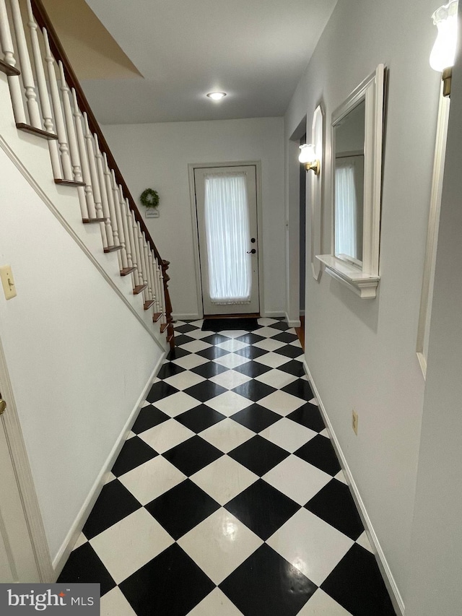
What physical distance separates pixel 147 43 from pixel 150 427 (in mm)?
2536

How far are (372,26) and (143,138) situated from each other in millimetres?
3486

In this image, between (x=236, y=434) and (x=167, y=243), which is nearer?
(x=236, y=434)

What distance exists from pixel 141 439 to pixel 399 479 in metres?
1.68

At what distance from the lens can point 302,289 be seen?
4867 mm

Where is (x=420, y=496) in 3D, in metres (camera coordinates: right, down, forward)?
(0.41, 0.41, 0.78)

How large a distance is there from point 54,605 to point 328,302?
1.96m

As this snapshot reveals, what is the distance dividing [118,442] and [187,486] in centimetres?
57

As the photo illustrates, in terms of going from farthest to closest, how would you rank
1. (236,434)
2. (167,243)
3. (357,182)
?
(167,243) > (236,434) > (357,182)

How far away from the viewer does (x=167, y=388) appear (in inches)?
122

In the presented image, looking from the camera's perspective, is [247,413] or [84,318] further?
[247,413]

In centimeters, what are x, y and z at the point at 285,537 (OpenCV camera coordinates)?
(25, 105, 165)

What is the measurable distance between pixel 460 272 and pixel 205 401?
2.48 meters

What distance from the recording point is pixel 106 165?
7.75ft

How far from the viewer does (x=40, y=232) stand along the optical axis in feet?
4.93

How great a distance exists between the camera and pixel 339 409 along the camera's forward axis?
215 cm

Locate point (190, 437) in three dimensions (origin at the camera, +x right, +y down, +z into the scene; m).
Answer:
(-0.27, 0.87, 2.42)

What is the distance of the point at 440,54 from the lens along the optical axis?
34.1 inches

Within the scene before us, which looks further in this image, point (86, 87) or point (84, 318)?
point (86, 87)

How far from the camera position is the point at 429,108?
103cm

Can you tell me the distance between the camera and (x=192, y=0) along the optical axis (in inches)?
72.3

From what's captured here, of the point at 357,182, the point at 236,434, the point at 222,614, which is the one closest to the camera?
the point at 222,614

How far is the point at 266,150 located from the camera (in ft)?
14.4
